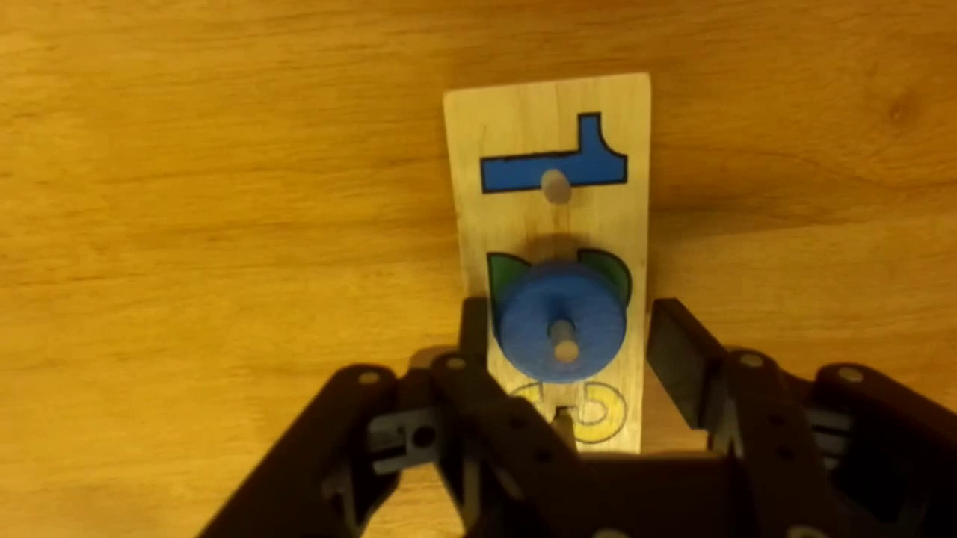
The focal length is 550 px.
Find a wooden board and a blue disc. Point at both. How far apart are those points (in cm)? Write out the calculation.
Wooden board: at (517, 225), depth ≈ 15.6 cm
Blue disc: at (526, 321), depth ≈ 15.4 cm
Gap across the image ≈ 2.7 cm
Depth gap = 15.6 - 15.4 = 0.2 cm
Distance = sqrt(gap across the image^2 + depth gap^2) = sqrt(2.7^2 + 0.2^2) = 2.7 cm
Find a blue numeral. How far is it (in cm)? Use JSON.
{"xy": [594, 164], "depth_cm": 14.9}
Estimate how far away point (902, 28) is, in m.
0.141
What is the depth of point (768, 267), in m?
0.168
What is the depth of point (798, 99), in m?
0.149
